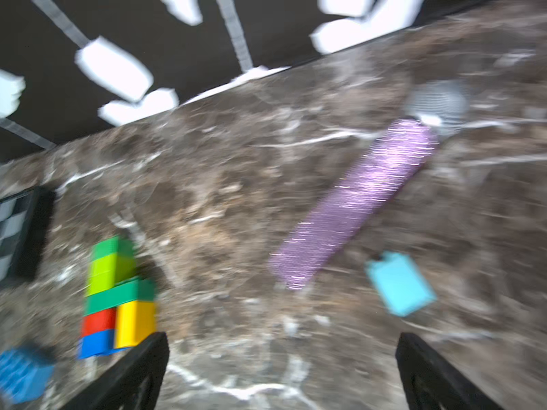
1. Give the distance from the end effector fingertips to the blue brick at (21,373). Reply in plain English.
Distance is 14.0 in.
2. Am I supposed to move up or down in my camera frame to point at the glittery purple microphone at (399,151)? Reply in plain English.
Looks like up.
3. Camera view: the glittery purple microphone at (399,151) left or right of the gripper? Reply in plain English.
The answer is right.
